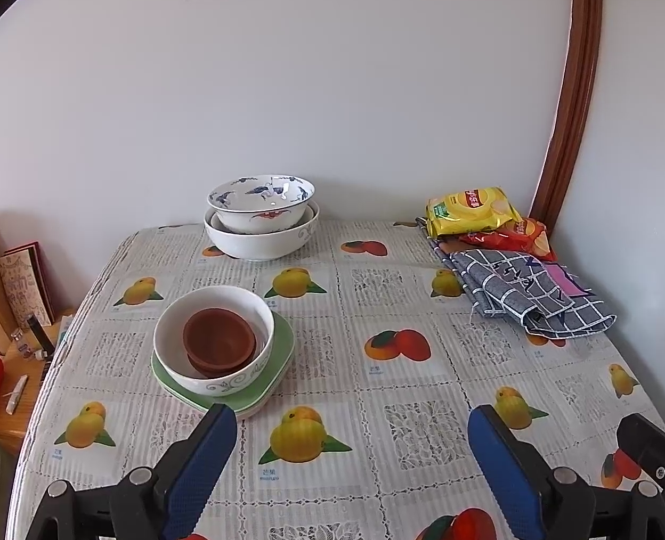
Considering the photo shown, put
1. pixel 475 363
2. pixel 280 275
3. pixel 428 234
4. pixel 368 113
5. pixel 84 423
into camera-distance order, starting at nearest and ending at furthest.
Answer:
1. pixel 84 423
2. pixel 475 363
3. pixel 280 275
4. pixel 368 113
5. pixel 428 234

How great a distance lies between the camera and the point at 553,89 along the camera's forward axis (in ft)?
1.885

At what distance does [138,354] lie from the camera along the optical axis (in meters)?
0.351

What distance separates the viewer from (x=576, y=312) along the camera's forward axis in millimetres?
436

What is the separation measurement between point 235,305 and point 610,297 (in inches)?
29.32

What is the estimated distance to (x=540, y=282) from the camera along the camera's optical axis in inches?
19.20

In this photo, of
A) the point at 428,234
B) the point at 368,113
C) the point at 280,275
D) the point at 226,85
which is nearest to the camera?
the point at 280,275

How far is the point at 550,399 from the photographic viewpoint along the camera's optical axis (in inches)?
12.84

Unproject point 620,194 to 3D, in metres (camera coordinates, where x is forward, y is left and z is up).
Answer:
(0.494, -0.613, 0.199)

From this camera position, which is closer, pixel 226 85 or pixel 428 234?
pixel 226 85

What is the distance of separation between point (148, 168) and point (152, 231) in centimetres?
13.4

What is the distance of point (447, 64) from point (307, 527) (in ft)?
2.521

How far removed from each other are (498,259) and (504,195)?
0.160m

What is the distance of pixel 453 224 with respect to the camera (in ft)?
1.935

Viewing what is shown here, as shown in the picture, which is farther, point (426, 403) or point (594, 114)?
point (594, 114)

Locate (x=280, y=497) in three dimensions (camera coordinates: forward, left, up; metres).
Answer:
(0.230, 0.048, -0.193)

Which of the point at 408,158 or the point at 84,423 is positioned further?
the point at 408,158

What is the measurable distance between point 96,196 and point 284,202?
1.412 ft

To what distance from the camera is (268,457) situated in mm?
263

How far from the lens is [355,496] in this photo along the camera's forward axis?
0.235 metres

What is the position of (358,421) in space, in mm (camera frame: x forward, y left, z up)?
(304, -26, -152)

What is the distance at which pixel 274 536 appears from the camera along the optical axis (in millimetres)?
199

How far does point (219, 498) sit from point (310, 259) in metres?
0.391
